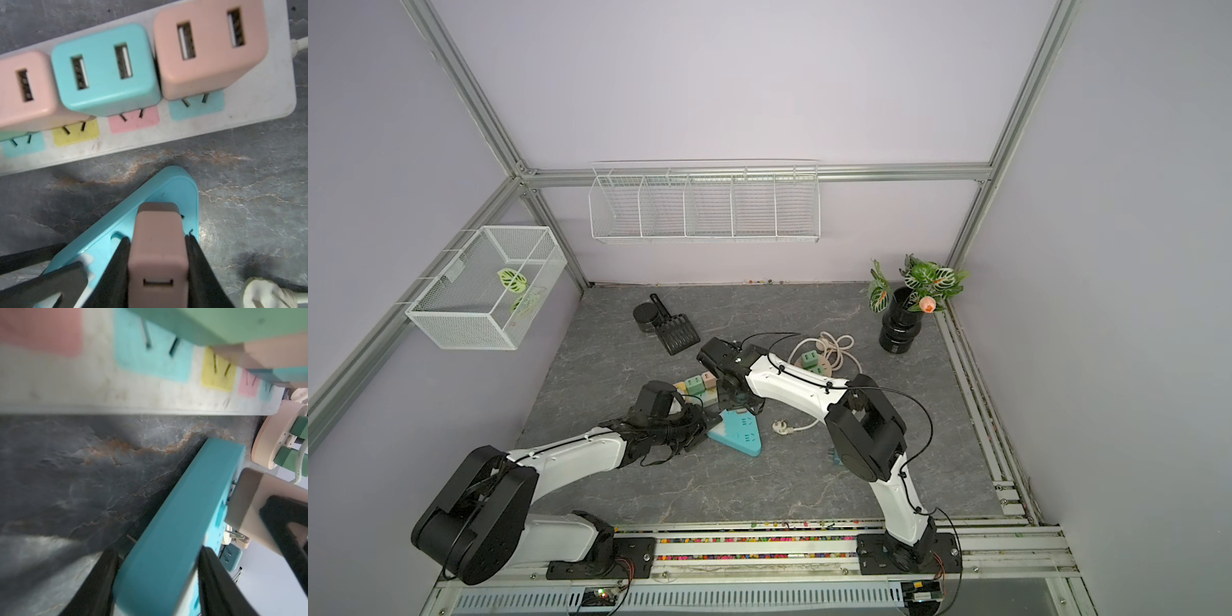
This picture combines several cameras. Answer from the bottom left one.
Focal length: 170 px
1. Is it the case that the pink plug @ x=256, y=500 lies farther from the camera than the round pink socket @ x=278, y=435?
no
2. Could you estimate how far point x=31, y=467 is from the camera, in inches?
2.5 in
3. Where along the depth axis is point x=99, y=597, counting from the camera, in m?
0.067 m
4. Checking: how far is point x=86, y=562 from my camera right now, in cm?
9.7 cm
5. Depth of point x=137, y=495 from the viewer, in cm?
11.1 cm
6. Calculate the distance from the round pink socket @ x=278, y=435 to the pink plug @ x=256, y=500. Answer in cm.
17.0 cm
